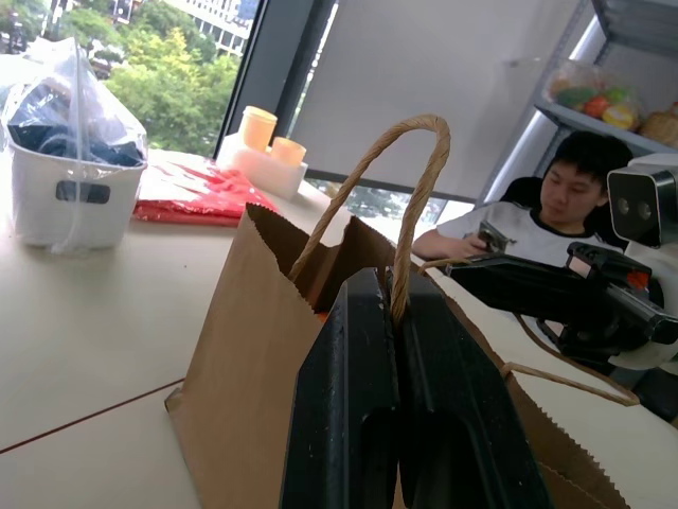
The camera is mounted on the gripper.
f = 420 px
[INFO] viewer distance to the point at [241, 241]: 20 cm.
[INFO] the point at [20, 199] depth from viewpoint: 33 cm.
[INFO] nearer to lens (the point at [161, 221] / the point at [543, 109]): The point at [161, 221].
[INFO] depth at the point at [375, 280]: 8 cm.
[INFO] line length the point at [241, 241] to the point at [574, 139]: 95 cm.
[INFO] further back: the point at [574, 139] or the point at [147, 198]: The point at [574, 139].
